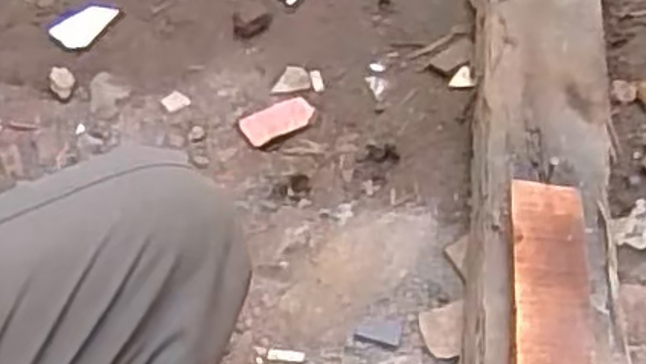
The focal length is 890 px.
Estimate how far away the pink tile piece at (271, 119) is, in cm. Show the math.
Edges: (243, 139), (315, 104)
True size ≈ 8.4 cm
Size in pixels = sqrt((315 - 243)^2 + (139 - 104)^2) = 80 px
Distance from the camera = focal length * true size / size in pixels = 890 * 8.4 / 80 = 93.5 cm
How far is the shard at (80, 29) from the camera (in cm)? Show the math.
Edges: (55, 43), (119, 10)
True size ≈ 8.6 cm
Size in pixels = sqrt((119 - 55)^2 + (43 - 10)^2) = 72 px
Distance from the camera = focal length * true size / size in pixels = 890 * 8.6 / 72 = 106.3 cm
